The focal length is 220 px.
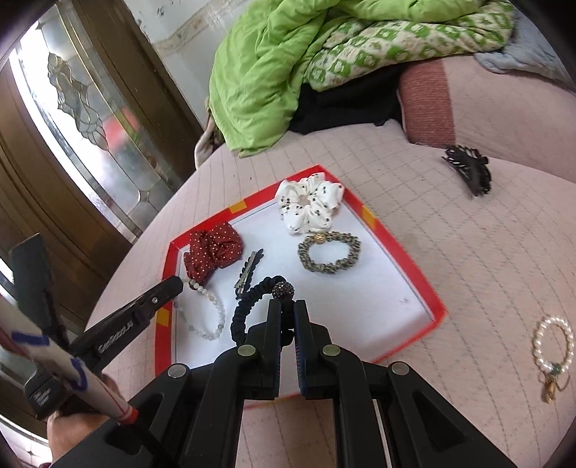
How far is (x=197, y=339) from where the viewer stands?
213 millimetres

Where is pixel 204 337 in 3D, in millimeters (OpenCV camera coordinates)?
(-90, 111, 211)

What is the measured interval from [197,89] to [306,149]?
0.801m

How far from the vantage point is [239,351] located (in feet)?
0.235

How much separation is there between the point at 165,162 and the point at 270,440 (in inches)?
39.06

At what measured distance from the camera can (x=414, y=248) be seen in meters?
0.209

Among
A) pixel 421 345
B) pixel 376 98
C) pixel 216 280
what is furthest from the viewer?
pixel 376 98

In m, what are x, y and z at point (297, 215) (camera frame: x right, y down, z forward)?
(0.010, -0.020, 0.248)

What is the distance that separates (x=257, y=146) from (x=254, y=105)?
0.094 meters

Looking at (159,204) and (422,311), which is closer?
(422,311)

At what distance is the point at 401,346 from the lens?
123mm

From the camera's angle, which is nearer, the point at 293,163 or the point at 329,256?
the point at 329,256

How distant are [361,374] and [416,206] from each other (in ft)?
0.798

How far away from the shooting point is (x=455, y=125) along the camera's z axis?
0.937ft

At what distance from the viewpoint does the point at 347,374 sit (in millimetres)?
61

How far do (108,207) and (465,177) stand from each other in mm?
1014

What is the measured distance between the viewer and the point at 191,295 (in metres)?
0.262

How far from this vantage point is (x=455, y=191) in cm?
23.7

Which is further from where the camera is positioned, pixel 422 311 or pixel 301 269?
pixel 301 269

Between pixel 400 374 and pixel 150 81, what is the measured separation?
44.11 inches

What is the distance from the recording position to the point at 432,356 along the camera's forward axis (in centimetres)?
13.3

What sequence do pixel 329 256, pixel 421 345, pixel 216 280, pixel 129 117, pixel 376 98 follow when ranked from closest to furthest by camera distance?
1. pixel 421 345
2. pixel 329 256
3. pixel 216 280
4. pixel 376 98
5. pixel 129 117

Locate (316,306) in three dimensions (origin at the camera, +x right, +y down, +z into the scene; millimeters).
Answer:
(26, 66, 195)
